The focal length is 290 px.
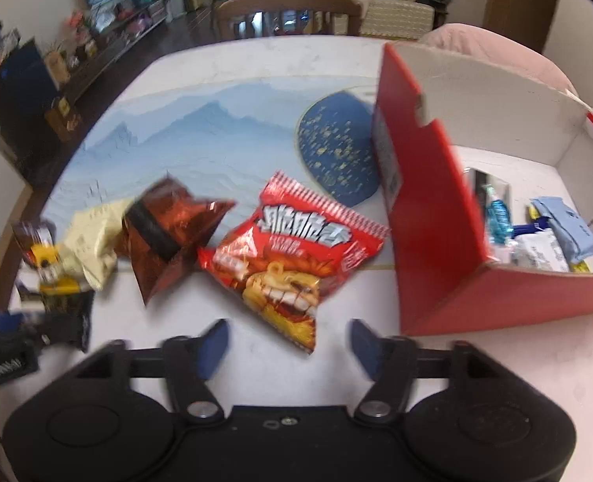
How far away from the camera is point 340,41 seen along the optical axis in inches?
17.53

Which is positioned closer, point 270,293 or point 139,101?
point 270,293

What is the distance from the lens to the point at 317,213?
202 millimetres

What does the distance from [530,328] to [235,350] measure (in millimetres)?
236

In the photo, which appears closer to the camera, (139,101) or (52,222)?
(52,222)

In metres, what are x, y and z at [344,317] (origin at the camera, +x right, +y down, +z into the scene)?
(0.033, 0.052, 0.193)

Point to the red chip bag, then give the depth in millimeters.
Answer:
[296, 252], 184 millimeters

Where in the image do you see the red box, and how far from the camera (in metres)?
(425, 224), 0.153 metres

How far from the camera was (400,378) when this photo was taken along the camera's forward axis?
6.7 centimetres

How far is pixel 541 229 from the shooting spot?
19.9 centimetres

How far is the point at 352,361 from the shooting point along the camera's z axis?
0.581ft

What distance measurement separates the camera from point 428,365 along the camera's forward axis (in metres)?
0.082

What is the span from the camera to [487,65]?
0.646 feet

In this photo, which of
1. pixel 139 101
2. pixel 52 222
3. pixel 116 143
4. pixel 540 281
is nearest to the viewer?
pixel 540 281

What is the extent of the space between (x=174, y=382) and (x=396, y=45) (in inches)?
10.68

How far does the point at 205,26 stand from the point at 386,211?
3.733m

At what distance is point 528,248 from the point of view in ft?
0.614

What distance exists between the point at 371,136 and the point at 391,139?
72 mm

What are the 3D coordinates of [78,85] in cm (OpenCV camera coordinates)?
(-178.8, -133.3, 166.3)
